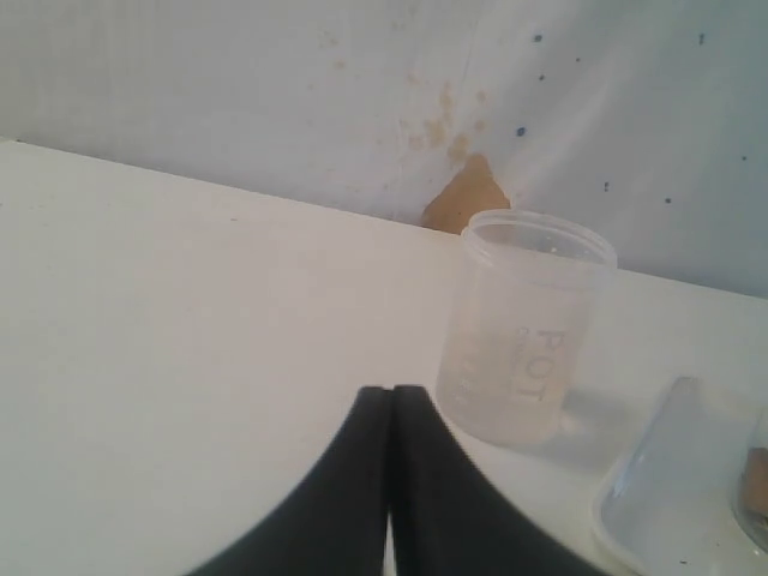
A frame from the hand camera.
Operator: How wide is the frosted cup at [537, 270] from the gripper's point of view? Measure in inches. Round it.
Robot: Somewhere near 3 in.
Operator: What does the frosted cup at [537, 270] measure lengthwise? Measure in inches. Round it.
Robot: Roughly 7 in.
